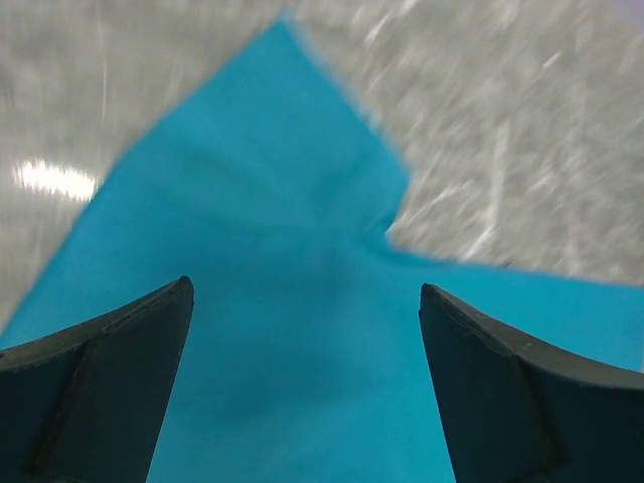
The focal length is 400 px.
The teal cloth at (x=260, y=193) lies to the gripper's left.
